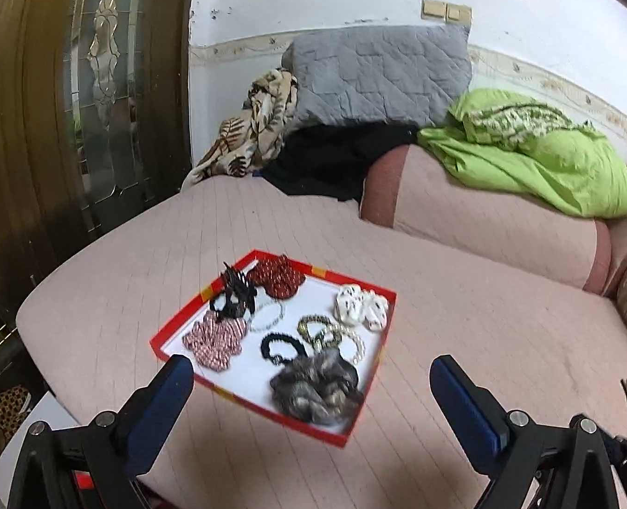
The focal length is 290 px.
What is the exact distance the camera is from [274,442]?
0.804 feet

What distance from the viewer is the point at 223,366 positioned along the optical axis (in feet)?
0.99

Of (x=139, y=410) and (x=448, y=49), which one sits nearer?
(x=139, y=410)

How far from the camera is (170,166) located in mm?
1117

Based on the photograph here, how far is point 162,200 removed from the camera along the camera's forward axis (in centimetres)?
112.6

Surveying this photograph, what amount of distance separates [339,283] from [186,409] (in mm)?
306

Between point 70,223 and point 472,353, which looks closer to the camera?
point 472,353

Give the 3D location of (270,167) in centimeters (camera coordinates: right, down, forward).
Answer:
(-13.9, -28.7, 90.0)

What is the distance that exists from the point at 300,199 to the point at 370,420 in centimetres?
61.2

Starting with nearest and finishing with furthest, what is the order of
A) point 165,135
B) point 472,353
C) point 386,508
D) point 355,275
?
point 386,508 → point 472,353 → point 355,275 → point 165,135

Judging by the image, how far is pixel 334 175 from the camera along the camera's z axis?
81.1cm

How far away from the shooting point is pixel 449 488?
0.646 ft

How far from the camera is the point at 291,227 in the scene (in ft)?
2.16

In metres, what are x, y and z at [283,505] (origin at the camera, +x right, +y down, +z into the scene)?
(-0.029, 0.233, 0.189)

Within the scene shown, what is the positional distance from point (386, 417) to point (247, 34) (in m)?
1.32

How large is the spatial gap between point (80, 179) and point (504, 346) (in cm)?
126.7

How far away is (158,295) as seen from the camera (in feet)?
1.40

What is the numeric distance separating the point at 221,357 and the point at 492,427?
0.30 meters

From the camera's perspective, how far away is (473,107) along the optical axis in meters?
0.59

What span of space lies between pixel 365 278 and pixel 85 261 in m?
0.62

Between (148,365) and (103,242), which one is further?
(103,242)

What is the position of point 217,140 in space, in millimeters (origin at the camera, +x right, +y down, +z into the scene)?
(-321, -390, 875)

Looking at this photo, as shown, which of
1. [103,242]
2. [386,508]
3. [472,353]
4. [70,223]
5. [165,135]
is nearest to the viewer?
[386,508]
